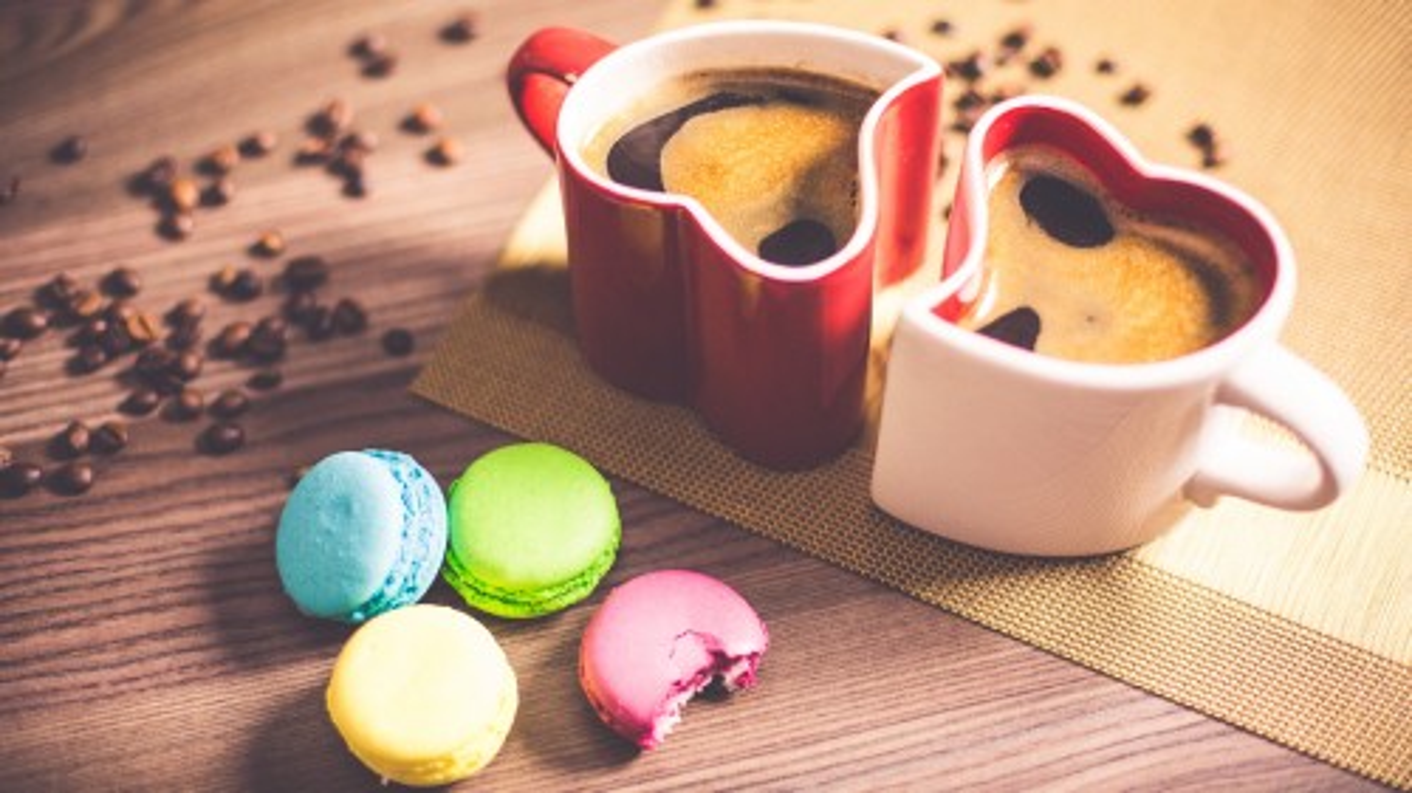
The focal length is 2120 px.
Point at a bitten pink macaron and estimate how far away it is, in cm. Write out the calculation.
Location: (667, 650)
Edges: (588, 698), (746, 602)
Span in the image = sqrt((746 - 588)^2 + (698 - 602)^2) = 185 px
True span ≈ 4.3 cm
Depth = focal length * true span / span in the image = 2120 * 4.3 / 185 = 49.3 cm
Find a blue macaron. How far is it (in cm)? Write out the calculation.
Location: (360, 534)
Edges: (295, 602), (425, 469)
Span in the image = sqrt((425 - 295)^2 + (602 - 469)^2) = 186 px
True span ≈ 4.5 cm
Depth = focal length * true span / span in the image = 2120 * 4.5 / 186 = 51.3 cm
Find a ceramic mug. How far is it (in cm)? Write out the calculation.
Location: (1099, 419)
Edges: (885, 385), (1331, 385)
Span in the image = 1331 - 885 = 446 px
True span ≈ 10.2 cm
Depth = focal length * true span / span in the image = 2120 * 10.2 / 446 = 48.5 cm
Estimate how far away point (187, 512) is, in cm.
54.1
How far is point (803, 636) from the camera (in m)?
0.511
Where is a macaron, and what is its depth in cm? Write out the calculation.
Location: (422, 695)
Edges: (328, 684), (518, 706)
Span in the image = sqrt((518 - 328)^2 + (706 - 684)^2) = 191 px
True span ≈ 4.4 cm
Depth = focal length * true span / span in the image = 2120 * 4.4 / 191 = 48.8 cm
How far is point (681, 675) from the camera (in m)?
0.489
